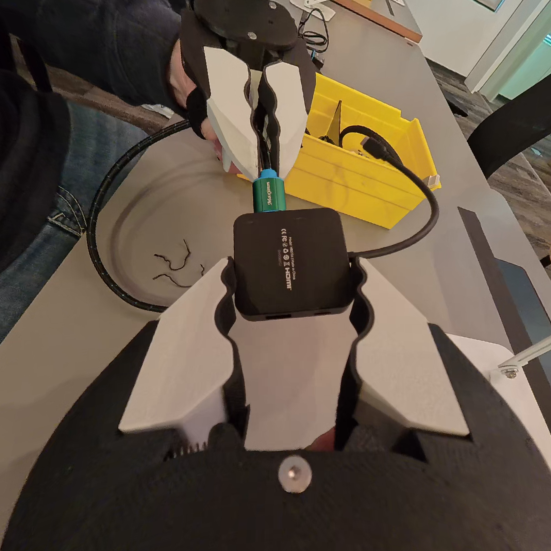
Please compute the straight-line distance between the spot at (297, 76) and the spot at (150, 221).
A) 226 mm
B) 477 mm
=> A)
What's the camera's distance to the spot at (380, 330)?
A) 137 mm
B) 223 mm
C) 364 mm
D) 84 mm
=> D)
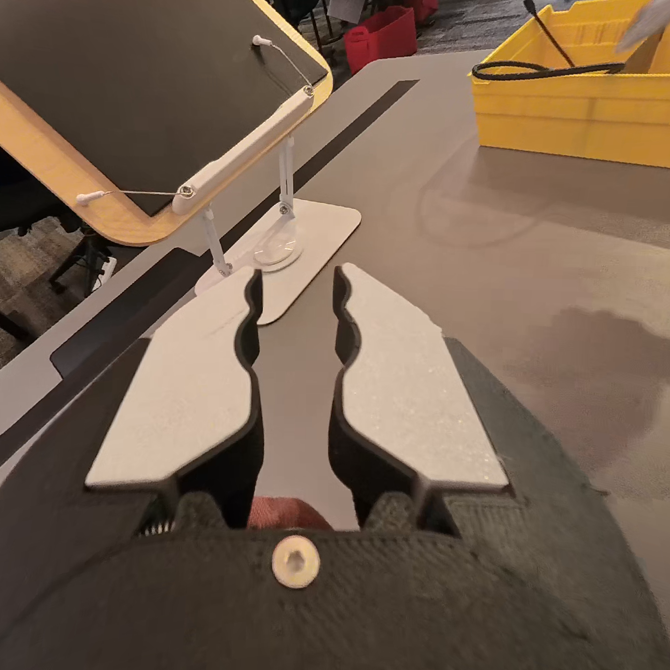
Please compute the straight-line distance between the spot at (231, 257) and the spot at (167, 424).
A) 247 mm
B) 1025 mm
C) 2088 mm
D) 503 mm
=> D)
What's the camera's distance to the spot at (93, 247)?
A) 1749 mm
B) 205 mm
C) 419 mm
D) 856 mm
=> A)
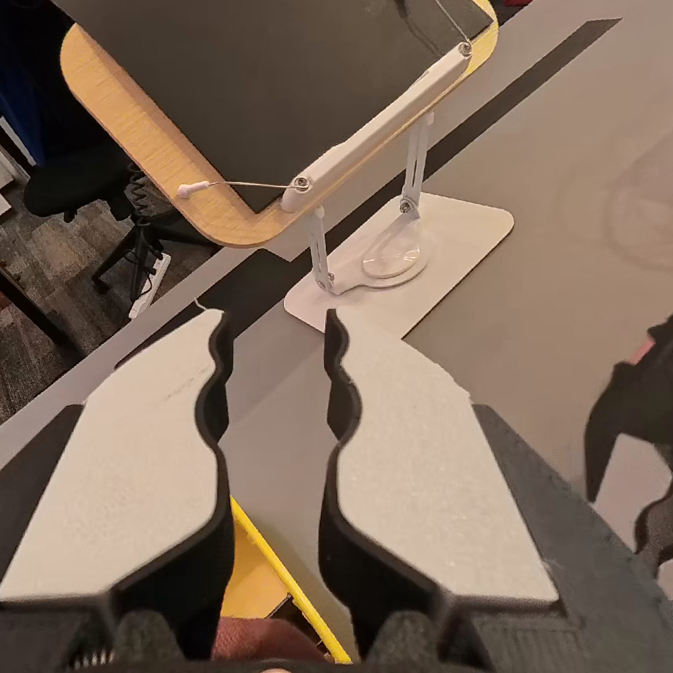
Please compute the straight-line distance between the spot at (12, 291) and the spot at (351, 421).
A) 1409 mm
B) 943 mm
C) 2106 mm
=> C)
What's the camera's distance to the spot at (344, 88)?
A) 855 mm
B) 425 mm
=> B)
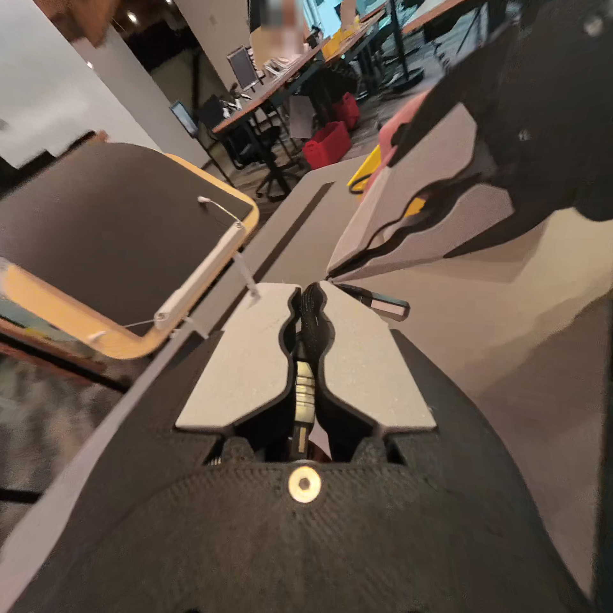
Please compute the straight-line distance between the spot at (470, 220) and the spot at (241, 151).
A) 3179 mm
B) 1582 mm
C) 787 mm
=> A)
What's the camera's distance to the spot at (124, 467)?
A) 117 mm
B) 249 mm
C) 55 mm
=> C)
